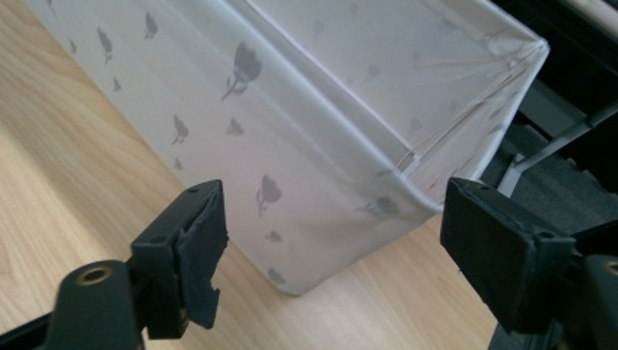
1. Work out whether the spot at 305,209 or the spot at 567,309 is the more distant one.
The spot at 305,209, it's more distant.
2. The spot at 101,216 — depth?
That's 26.8 centimeters.
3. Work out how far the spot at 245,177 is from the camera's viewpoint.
Estimated at 21.3 centimeters.
